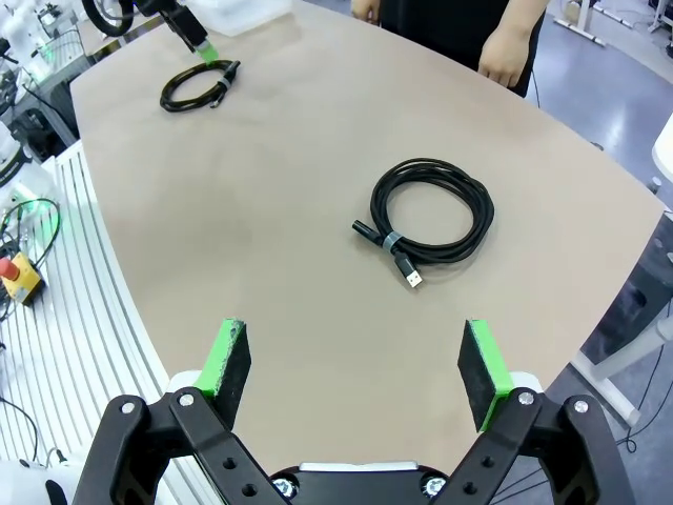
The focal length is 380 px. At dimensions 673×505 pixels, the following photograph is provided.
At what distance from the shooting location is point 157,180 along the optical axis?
19.60 inches

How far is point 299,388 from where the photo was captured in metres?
0.330

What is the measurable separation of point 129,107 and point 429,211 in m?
0.610

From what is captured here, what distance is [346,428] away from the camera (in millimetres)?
306

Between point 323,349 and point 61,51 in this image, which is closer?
point 323,349

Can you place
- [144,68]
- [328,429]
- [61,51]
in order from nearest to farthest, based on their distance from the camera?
[328,429] < [144,68] < [61,51]

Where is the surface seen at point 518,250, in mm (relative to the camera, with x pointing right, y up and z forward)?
(191, 11, 372)

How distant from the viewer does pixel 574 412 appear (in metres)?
0.083

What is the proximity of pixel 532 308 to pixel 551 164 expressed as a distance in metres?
0.208

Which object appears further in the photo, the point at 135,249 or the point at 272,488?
the point at 135,249

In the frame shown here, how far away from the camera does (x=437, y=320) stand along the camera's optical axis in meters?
0.346

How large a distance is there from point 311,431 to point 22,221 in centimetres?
88.7

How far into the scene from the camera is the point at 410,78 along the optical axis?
542 millimetres

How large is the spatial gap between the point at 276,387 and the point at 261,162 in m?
0.291

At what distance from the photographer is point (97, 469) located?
0.217 feet

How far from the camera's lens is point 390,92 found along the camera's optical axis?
0.529 metres

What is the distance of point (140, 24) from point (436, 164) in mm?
1859

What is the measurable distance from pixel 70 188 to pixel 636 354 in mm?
1557

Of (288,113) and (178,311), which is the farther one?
(288,113)

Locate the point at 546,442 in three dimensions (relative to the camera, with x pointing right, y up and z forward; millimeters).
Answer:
(59, -51, 88)

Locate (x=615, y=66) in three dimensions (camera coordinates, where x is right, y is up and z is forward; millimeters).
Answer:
(1987, 1395, 1937)

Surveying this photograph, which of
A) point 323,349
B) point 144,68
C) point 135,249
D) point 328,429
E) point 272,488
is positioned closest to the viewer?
point 272,488

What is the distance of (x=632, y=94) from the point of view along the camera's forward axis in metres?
1.773
